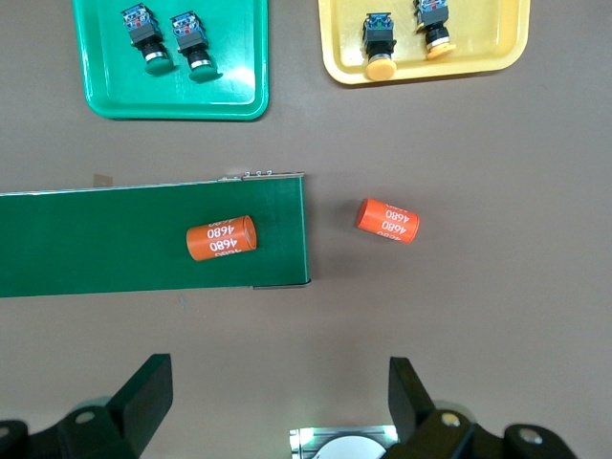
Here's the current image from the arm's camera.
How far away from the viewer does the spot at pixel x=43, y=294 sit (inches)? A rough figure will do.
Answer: 21 in
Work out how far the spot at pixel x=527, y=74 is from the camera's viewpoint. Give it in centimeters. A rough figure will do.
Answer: 51 cm
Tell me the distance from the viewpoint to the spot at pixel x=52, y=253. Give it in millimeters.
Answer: 515 mm
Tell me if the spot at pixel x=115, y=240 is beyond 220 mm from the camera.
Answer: yes
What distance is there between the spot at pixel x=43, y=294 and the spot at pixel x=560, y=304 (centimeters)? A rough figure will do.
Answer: 80 cm
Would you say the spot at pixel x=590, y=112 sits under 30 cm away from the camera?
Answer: no
